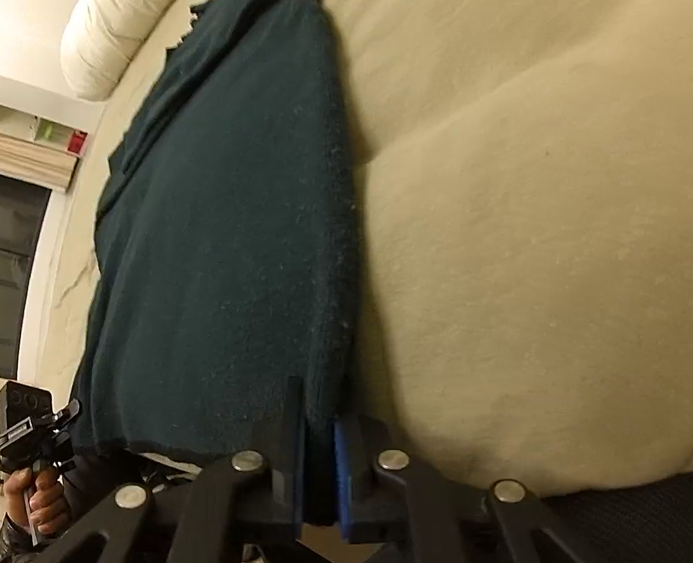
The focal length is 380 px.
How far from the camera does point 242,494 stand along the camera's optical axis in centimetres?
7.0

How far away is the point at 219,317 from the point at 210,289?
0.019 meters

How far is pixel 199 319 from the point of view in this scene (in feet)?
0.600

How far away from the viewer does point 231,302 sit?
164 mm

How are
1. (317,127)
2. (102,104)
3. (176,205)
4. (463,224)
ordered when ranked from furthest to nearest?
(102,104) > (176,205) > (317,127) > (463,224)

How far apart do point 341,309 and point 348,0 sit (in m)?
0.169

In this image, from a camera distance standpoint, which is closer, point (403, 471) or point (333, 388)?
point (403, 471)

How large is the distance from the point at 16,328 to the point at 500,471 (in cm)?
310.4

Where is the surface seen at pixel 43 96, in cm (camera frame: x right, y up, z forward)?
(-187.1, 119.7, 162.4)

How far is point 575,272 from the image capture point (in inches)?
2.96

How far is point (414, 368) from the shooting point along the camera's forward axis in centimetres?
10.1

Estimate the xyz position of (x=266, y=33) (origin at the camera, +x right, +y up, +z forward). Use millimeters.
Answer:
(-51, 170, 217)

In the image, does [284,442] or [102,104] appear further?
[102,104]

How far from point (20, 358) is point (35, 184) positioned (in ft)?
4.489

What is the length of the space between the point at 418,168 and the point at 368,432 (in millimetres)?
79

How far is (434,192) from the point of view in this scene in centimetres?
10.7

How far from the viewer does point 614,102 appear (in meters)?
0.071

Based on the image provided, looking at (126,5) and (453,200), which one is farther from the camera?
(126,5)

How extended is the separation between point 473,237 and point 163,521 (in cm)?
9.9

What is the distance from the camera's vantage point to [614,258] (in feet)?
0.225

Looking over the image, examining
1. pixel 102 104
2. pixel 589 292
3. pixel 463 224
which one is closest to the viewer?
pixel 589 292

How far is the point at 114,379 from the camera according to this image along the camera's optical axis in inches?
10.42

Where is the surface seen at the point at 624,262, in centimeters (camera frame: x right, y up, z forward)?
(6.0, 0.4, 6.7)
